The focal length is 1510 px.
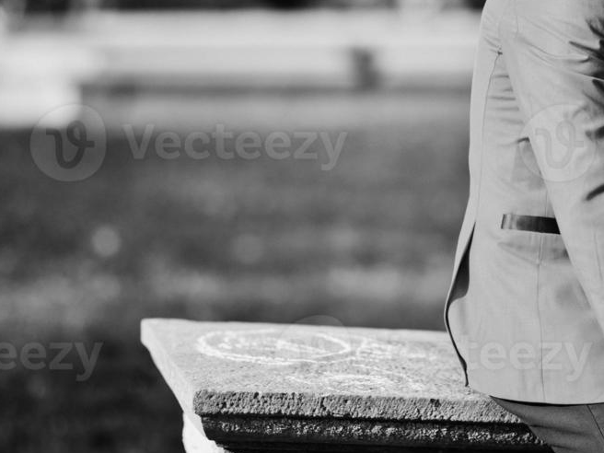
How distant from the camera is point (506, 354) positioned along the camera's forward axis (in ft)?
9.02

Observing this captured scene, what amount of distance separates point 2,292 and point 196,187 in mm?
3230

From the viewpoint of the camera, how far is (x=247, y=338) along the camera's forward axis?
3438mm

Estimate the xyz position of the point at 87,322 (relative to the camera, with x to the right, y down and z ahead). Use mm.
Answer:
(-1031, 463, 7356)

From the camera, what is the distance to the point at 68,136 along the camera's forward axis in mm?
12886

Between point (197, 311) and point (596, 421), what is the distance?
5.00m

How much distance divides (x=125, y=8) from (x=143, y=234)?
13263 millimetres

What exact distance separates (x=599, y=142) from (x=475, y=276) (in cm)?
46

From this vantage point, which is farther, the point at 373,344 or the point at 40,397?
the point at 40,397

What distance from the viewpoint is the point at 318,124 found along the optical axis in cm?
1375

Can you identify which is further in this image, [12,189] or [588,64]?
[12,189]

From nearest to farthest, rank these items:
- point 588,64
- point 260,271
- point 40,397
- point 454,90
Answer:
point 588,64 → point 40,397 → point 260,271 → point 454,90

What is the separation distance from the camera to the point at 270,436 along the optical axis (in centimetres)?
288

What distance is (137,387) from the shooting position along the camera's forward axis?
6.51 metres

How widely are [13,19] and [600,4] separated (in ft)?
51.2

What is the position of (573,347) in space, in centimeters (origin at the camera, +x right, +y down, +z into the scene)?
(48, 21, 265)

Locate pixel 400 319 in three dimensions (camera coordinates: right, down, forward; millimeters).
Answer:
(490, 462, 7452)

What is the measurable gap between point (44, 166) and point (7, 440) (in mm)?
5638

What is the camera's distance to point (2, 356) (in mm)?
6697

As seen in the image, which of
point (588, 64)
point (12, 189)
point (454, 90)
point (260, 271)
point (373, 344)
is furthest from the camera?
point (454, 90)

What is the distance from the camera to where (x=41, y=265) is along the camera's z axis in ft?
27.8

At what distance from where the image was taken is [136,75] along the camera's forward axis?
14.2 metres

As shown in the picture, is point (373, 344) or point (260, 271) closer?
point (373, 344)
